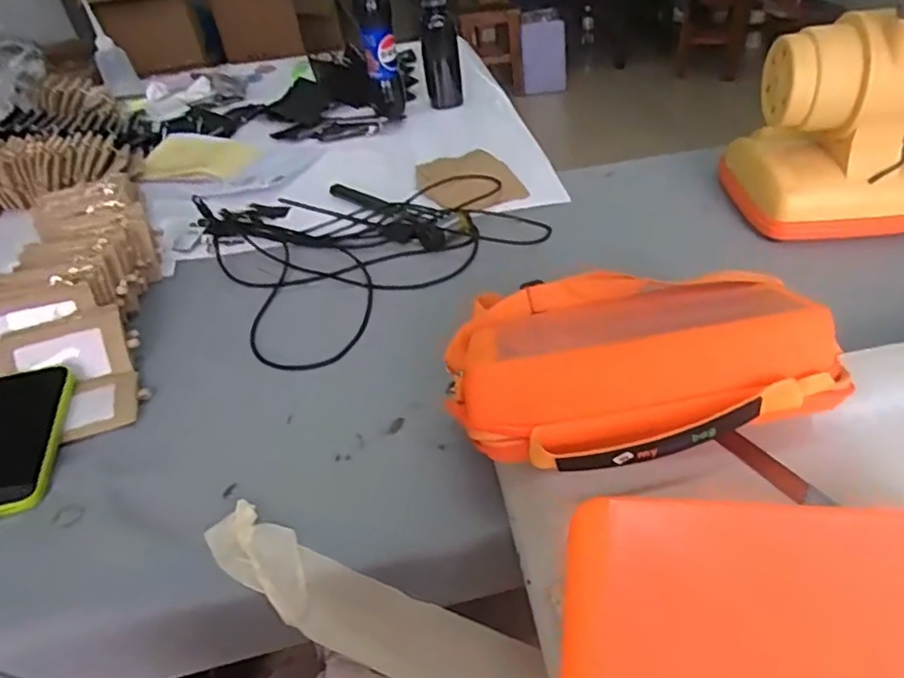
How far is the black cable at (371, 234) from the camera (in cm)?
80.7
